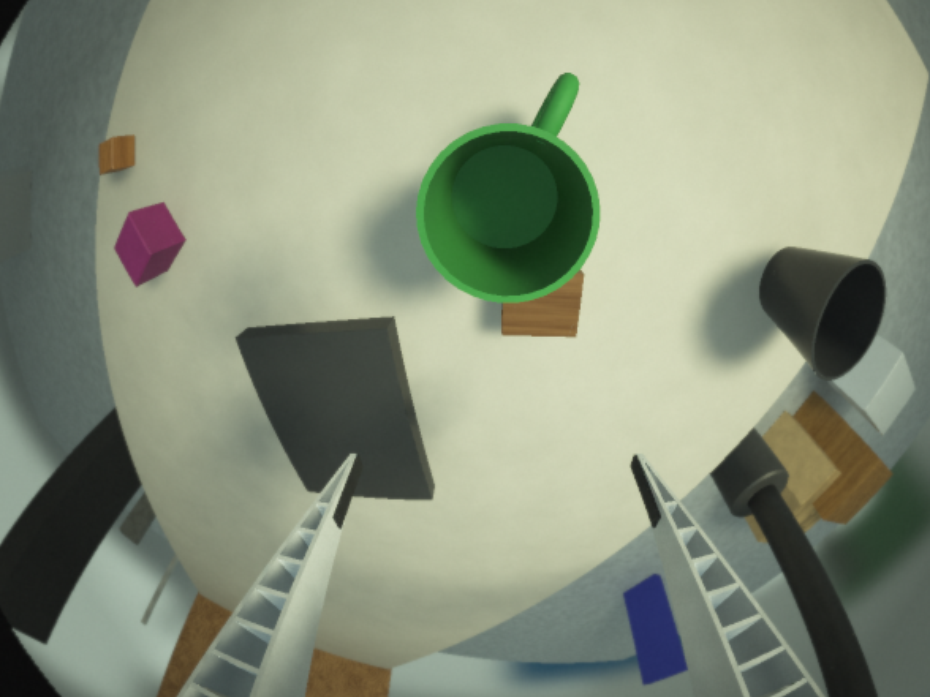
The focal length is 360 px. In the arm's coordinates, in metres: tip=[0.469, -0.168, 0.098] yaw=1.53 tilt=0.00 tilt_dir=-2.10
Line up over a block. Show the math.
Block: at (546, 313)
Where the gripper would land: (496, 323)
Gap right in the image ≈ 0.030 m
Gap up in the image ≈ 0.017 m
Image right, in the arm's axes = (cos(yaw), sin(yaw)) = (cos(1.53), sin(1.53)) = (0.041, 0.999)
Image up, in the arm's axes = (-sin(yaw), cos(yaw)) = (-0.999, 0.041)
Move = gap right · image right + gap up · image up = 0.030 · (0.041, 0.999) + 0.017 · (-0.999, 0.041) = (-0.016, 0.031) m
Goal = tip + move = (0.469, -0.168) + (-0.016, 0.031) = (0.453, -0.137) m
Distance to move = √((-0.016)² + 0.031²) = 0.035 m
Lined up before moving (within 0.02 m)? 0.035 ≥ 0.02, so no
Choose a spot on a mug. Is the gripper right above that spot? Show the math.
Mug: at (511, 206)
Where the gripper would land: (496, 323)
Gap right in the image ≈ 0.009 m
Gap up in the image ≈ 0.080 m
Image right, in the arm's axes = (cos(yaw), sin(yaw)) = (cos(1.53), sin(1.53)) = (0.041, 0.999)
Image up, in the arm's axes = (-sin(yaw), cos(yaw)) = (-0.999, 0.041)
Move = gap right · image right + gap up · image up = 0.009 · (0.041, 0.999) + 0.080 · (-0.999, 0.041) = (-0.080, 0.012) m
Goal = tip + move = (0.469, -0.168) + (-0.080, 0.012) = (0.389, -0.156) m
Distance to move = √((-0.080)² + 0.012²) = 0.081 m
Lined up (within 0.02 m)? 0.081 ≥ 0.02, so no
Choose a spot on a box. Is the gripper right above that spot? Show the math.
Box: at (340, 403)
Where the gripper would land: (496, 323)
Gap right in the image ≈ -0.120 m
Gap up in the image ≈ -0.058 m
Image right, in the arm's axes = (cos(yaw), sin(yaw)) = (cos(1.53), sin(1.53)) = (0.041, 0.999)
Image up, in the arm's axes = (-sin(yaw), cos(yaw)) = (-0.999, 0.041)
Move = gap right · image right + gap up · image up = -0.120 · (0.041, 0.999) + (-0.058) · (-0.999, 0.041) = (0.053, -0.122) m
Goal = tip + move = (0.469, -0.168) + (0.053, -0.122) = (0.522, -0.290) m
Distance to move = √(0.053² + (-0.122)²) = 0.133 m
Lined up (within 0.02 m)? 0.133 ≥ 0.02, so no
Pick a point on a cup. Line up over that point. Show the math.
Cup: at (805, 296)
Where the gripper would land: (496, 323)
Gap right in the image ≈ 0.200 m
Gap up in the image ≈ 0.048 m
Image right, in the arm's axes = (cos(yaw), sin(yaw)) = (cos(1.53), sin(1.53)) = (0.041, 0.999)
Image up, in the arm's axes = (-sin(yaw), cos(yaw)) = (-0.999, 0.041)
Move = gap right · image right + gap up · image up = 0.200 · (0.041, 0.999) + 0.048 · (-0.999, 0.041) = (-0.040, 0.202) m
Goal = tip + move = (0.469, -0.168) + (-0.040, 0.202) = (0.429, 0.034) m
Distance to move = √((-0.040)² + 0.202²) = 0.206 m
Lined up before moving (within 0.02 m)? 0.206 ≥ 0.02, so no
